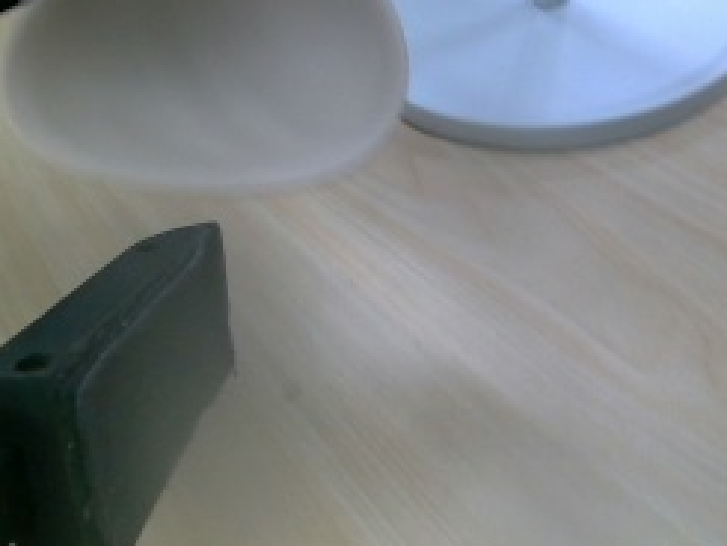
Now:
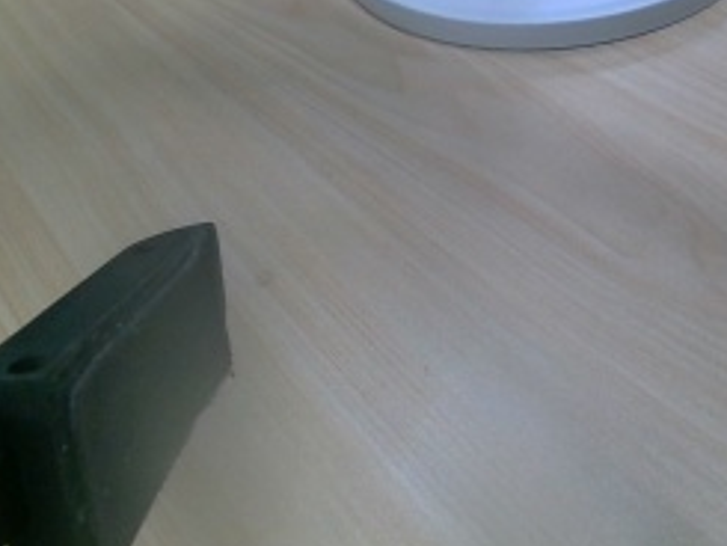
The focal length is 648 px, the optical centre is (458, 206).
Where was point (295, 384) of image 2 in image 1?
[323, 503]
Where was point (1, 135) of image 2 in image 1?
[44, 238]
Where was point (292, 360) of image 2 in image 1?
[320, 478]
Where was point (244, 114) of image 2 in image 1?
[272, 217]
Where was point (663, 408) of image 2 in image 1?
[678, 532]
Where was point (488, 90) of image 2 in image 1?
[503, 192]
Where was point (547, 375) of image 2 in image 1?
[565, 496]
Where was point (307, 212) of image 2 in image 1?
[332, 321]
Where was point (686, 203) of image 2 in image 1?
[698, 312]
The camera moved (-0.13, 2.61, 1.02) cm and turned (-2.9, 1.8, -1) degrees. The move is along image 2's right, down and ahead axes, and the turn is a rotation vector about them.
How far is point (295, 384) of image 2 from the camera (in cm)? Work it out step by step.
In image 1: (323, 503)
Lens distortion: small
With the camera's turn undone = (323, 503) rotated by (2.9, -1.8, 1) degrees = (300, 464)
Disparity in y = 464 - 384 = 80 px
Pixels from centre = 464 - 206 = 258 px
Depth = (focal length × move down - pixels from centre × move ahead) / disparity = (648 × 2.61 - 258 × 1.02) / 80 = (1691.28 - 263.16) / 80 = 1428.12 / 80 = 17.9 cm
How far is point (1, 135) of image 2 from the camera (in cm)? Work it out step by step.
In image 1: (44, 238)
Lens distortion: small
With the camera's turn undone = (44, 238) rotated by (2.9, -1.8, 1) degrees = (15, 198)
Disparity in y = 198 - 135 = 63 px
Pixels from centre = 198 - 206 = -8 px
Depth = (focal length × move down - pixels from centre × move ahead) / disparity = (648 × 2.61 - (-8) × 1.02) / 63 = (1691.28 - (-8.16)) / 63 = 1699.44 / 63 = 27.0 cm
